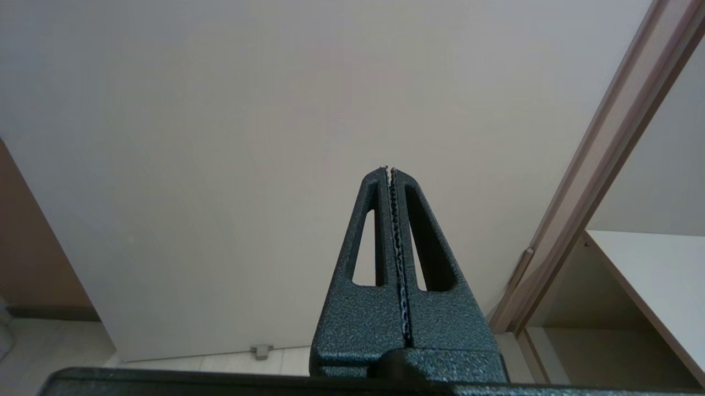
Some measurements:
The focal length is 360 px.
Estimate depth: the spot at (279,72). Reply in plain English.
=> Roughly 44.8 cm from the viewpoint.
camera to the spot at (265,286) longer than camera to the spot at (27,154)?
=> yes
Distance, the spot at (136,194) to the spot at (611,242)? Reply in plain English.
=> Just about 86.1 cm.
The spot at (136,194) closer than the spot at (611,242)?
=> yes
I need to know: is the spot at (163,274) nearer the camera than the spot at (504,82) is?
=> no
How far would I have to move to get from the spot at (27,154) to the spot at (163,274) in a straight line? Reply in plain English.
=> It comes to 28.2 cm.
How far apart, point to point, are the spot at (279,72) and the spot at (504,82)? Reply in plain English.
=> My estimate is 31.2 cm.
